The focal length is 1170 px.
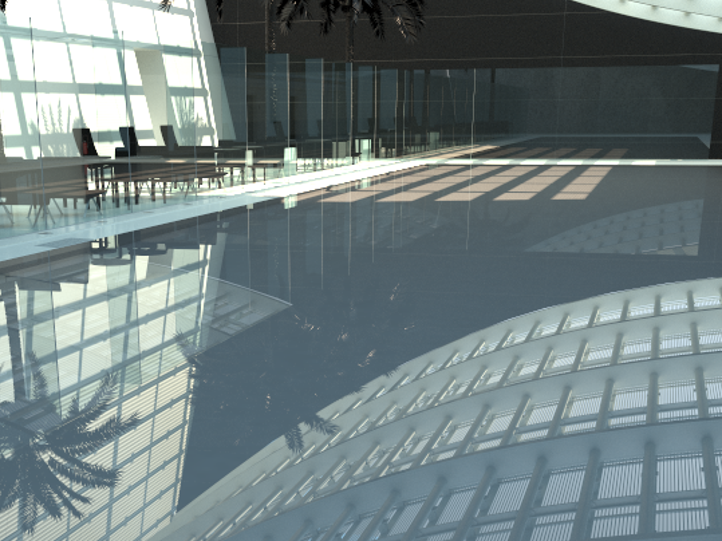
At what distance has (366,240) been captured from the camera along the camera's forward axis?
15.3m

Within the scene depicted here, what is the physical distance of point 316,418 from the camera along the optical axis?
6225mm

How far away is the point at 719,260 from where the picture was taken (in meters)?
13.2

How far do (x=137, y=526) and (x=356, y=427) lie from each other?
1.80 m

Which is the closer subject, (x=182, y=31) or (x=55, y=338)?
(x=55, y=338)

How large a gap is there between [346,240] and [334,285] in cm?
411

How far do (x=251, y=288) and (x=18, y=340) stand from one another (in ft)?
9.92

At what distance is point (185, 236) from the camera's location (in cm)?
1584

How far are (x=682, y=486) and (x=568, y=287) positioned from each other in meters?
6.14

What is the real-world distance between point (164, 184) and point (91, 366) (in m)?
12.9

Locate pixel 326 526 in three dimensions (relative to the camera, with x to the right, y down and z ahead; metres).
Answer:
(-0.13, 0.99, 4.50)

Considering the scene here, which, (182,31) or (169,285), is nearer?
(169,285)

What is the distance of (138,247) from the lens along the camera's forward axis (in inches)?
574

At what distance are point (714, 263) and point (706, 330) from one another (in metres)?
4.20

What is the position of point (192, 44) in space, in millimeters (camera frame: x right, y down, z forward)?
(-2928, -3774, 21427)

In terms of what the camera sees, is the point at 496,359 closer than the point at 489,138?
Yes

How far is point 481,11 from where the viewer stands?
1558 inches

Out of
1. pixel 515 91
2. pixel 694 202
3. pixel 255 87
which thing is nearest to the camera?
pixel 694 202

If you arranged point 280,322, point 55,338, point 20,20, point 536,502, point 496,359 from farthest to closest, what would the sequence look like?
point 20,20 > point 280,322 > point 55,338 > point 496,359 > point 536,502

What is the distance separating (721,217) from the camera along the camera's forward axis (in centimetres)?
1845

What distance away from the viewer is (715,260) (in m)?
13.2

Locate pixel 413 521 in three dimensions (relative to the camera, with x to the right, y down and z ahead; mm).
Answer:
(215, 980, 4582)

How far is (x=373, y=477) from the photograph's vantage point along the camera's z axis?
17.0 feet
